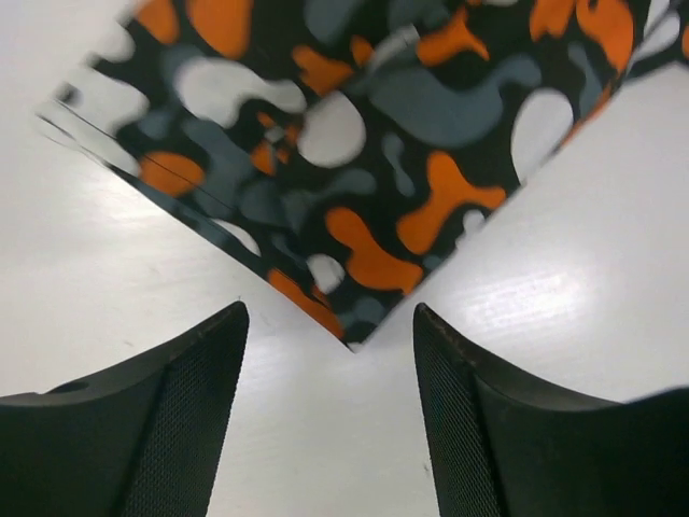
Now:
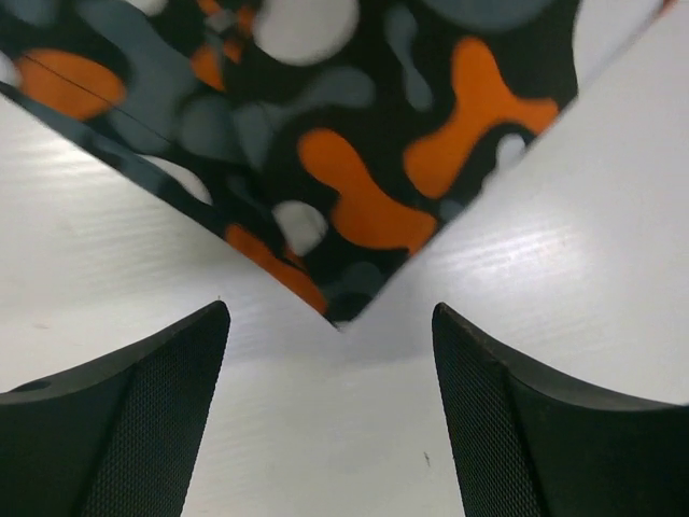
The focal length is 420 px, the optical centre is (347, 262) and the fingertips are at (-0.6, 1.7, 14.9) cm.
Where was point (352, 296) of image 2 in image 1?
[362, 324]
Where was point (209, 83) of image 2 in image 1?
[263, 170]
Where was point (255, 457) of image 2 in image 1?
[281, 461]
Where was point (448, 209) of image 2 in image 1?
[431, 261]
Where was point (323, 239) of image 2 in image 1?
[341, 282]
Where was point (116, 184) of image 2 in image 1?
[193, 240]
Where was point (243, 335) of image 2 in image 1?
[279, 355]
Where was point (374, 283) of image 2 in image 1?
[378, 314]
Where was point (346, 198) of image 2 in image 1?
[357, 253]
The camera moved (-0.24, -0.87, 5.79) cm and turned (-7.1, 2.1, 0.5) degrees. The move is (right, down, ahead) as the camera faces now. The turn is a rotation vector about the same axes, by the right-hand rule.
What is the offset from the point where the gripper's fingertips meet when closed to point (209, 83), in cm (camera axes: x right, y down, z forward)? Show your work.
Same point in image 1: (263, 170)
Lens distortion: small, but the shift is too small to rely on once the turn is undone
Depth ≈ 14.8 cm
Right of the camera = (x - centre x) × depth / focal length = (209 - 347) × 14.8 / 420 = -4.9 cm
Down from the camera = (y - centre y) × depth / focal length = (83 - 262) × 14.8 / 420 = -6.3 cm
From the fingertips = (right, down, depth) - fingertips = (-4.9, -6.3, 14.8) - (-0.6, 1.7, 14.9) = (-4.3, -8.0, -0.1) cm
Would closing now pinch that exact spot? no
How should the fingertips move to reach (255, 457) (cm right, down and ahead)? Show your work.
Same point in image 1: (281, 461)
Lens distortion: small
Without the rotation = (281, 461) rotated by (7.1, -2.1, -0.5) degrees = (270, 402)
Shift in y = 402 - 457 = -55 px
Pixels from centre = 402 - 262 = 140 px
Depth = (focal length × move down - pixels from centre × move ahead) / shift = (420 × (-0.87) - 140 × 5.79) / (-55) = (-365.4 - 810.6) / (-55) = -1176 / (-55) = 21.4 cm
Right of the camera = (x - centre x) × depth / focal length = (255 - 347) × 21.4 / 420 = -4.7 cm
Down from the camera = (y - centre y) × depth / focal length = (457 - 262) × 21.4 / 420 = 9.9 cm
From the fingertips = (right, down, depth) - fingertips = (-4.7, 9.9, 21.4) - (-0.6, 1.7, 14.9) = (-4.1, 8.2, 6.5) cm
Would closing now pinch that exact spot? no
